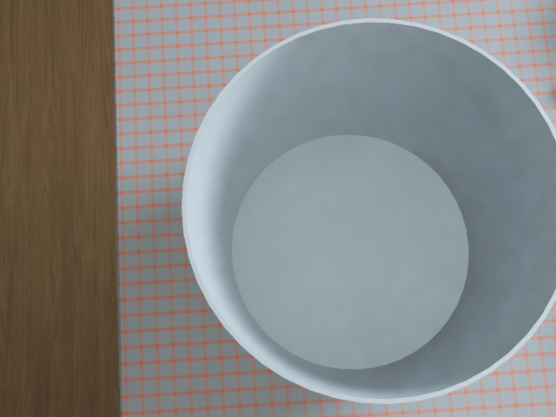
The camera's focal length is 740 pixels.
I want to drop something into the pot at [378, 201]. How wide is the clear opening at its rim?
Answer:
187 mm
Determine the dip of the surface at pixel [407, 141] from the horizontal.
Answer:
81°
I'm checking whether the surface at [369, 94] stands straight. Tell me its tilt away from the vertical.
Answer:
5°
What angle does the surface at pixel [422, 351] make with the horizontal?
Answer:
80°
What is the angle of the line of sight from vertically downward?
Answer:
11°
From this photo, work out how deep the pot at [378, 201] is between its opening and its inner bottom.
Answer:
161 mm
